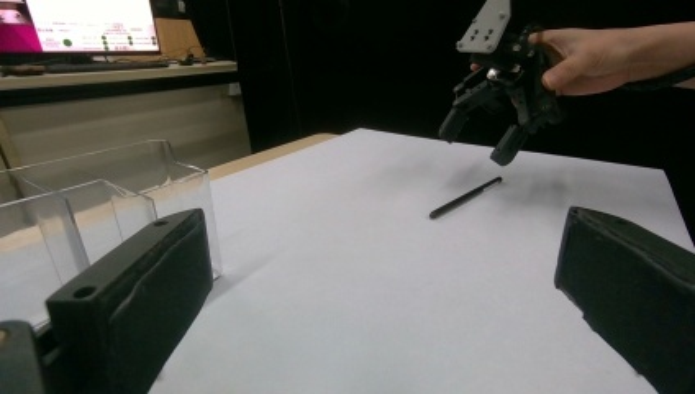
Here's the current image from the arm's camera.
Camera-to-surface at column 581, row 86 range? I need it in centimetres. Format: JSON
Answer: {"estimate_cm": 37.5}
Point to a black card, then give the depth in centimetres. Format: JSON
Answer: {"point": null, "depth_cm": null}
